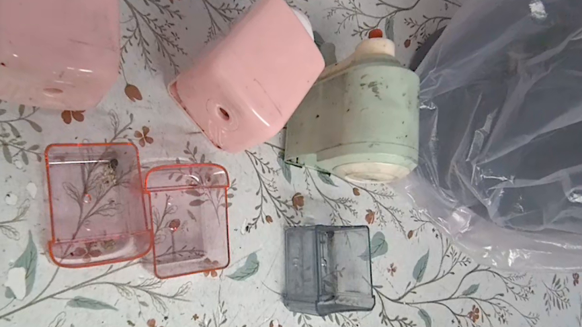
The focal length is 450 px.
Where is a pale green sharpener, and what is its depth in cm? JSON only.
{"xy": [352, 126], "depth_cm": 27.6}
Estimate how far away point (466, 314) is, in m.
0.423
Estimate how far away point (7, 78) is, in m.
0.183
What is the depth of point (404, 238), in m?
0.387
